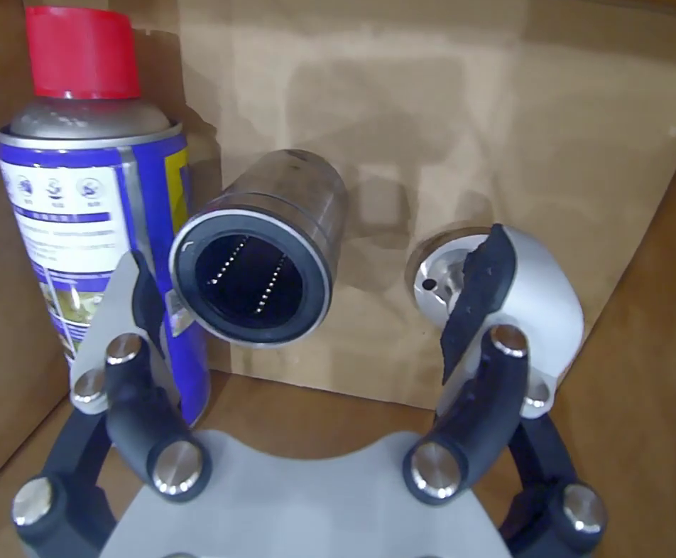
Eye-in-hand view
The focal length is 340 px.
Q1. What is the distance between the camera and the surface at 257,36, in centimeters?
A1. ~12.1 cm.

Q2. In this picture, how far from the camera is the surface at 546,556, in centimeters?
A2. ~6.7 cm.

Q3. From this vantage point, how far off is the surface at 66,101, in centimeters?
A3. ~9.8 cm.

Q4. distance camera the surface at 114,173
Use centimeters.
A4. ~10.3 cm.

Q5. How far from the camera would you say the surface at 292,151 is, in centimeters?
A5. ~14.5 cm.

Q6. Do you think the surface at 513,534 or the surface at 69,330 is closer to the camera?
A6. The surface at 513,534.

